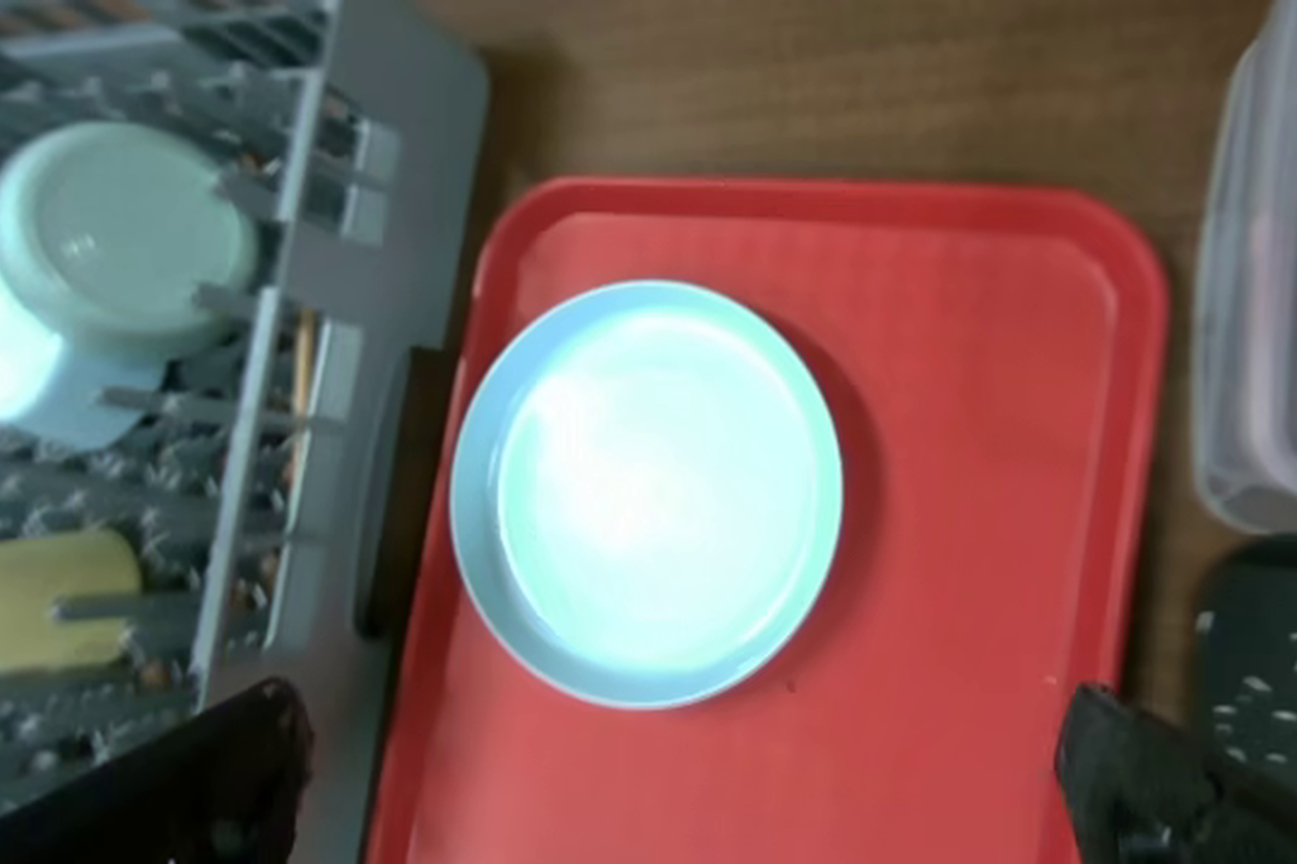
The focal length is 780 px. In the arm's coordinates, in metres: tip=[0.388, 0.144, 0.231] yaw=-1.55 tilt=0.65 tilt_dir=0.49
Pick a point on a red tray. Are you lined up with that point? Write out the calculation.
Red tray: at (966, 299)
Spot straight below the gripper: (873, 597)
Gap right in the picture: about 0.041 m
Gap up in the picture: about 0.121 m
Picture right, in the arm's axes = (cos(yaw), sin(yaw)) = (cos(-1.55), sin(-1.55)) = (0.021, -1.000)
Picture up, in the arm's axes = (-sin(yaw), cos(yaw)) = (1.000, 0.021)
Move = gap right * picture right + gap up * picture up = 0.041 * (0.021, -1.000) + 0.121 * (1.000, 0.021) = (0.122, -0.038) m
Target = tip + move = (0.388, 0.144) + (0.122, -0.038) = (0.510, 0.106) m
Distance to move = sqrt(0.122^2 + (-0.038)^2) = 0.128 m
Lined up (within 0.02 m)? 0.128 >= 0.02, so no
